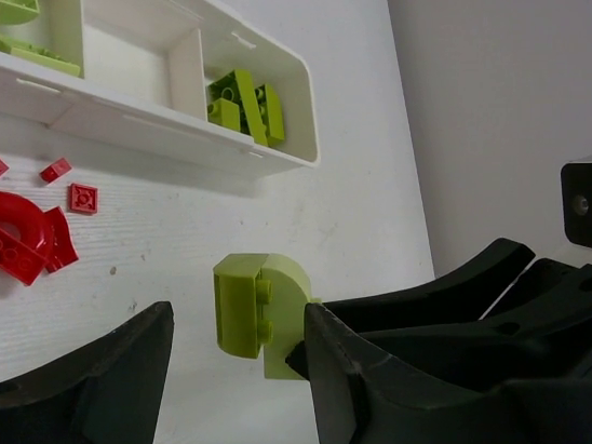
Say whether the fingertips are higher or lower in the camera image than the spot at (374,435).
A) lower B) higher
B
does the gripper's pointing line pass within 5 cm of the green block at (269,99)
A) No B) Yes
A
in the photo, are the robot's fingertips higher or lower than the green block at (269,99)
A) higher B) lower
B
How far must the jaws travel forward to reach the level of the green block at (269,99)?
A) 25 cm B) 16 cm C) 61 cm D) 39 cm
A
